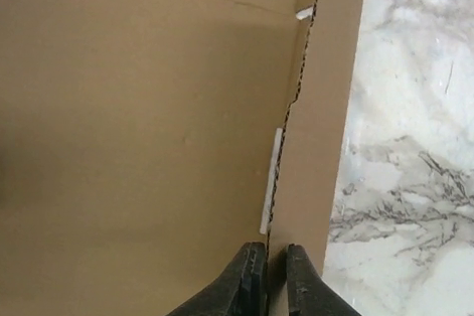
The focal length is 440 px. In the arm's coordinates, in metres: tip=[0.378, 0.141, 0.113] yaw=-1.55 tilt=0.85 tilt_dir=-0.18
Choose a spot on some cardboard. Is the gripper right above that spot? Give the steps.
Cardboard: at (86, 81)
Going straight down, the gripper lands at: (244, 225)
Gap right in the picture ≈ -0.079 m
Gap up in the picture ≈ 0.076 m
Picture right, in the arm's axes = (cos(yaw), sin(yaw)) = (cos(-1.55), sin(-1.55)) = (0.021, -1.000)
Picture up, in the arm's axes = (-sin(yaw), cos(yaw)) = (1.000, 0.021)
Move = gap right × picture right + gap up × picture up = -0.079 × (0.021, -1.000) + 0.076 × (1.000, 0.021) = (0.074, 0.081) m
Goal = tip + move = (0.378, 0.141) + (0.074, 0.081) = (0.452, 0.222) m
Length of the move = √(0.074² + 0.081²) = 0.110 m
Lined up (within 0.02 m)? 0.110 ≥ 0.02, so no
